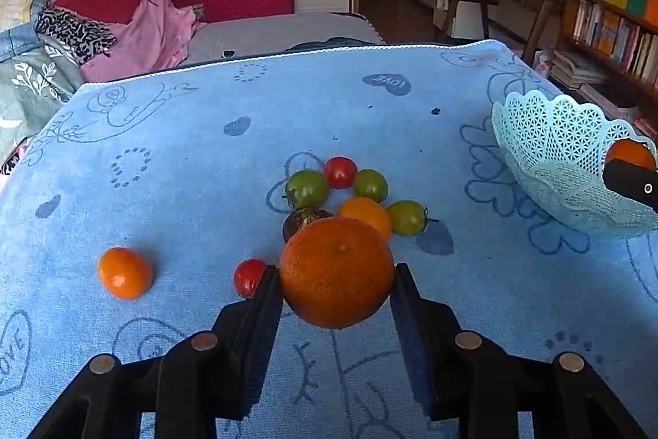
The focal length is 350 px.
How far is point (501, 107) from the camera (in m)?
0.315
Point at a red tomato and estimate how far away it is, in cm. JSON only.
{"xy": [248, 272], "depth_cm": 21.9}
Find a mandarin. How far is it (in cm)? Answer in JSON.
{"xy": [334, 265], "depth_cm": 10.1}
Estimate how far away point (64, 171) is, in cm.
32.2
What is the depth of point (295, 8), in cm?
303.9
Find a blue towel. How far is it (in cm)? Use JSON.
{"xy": [175, 166], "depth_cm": 33.0}
